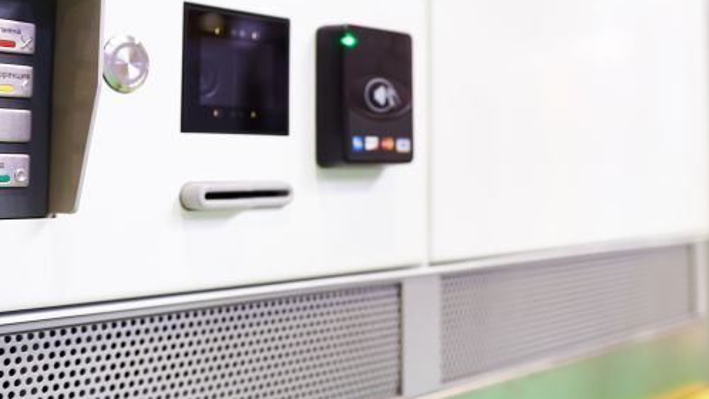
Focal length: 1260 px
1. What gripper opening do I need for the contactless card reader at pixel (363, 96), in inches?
2.2 inches
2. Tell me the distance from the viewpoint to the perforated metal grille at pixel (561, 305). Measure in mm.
956 millimeters
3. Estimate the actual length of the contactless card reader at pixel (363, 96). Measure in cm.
8.2 centimeters
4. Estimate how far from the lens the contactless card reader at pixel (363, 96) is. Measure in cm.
75.8 centimeters
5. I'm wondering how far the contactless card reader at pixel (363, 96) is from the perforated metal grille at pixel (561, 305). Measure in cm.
29.7 centimeters
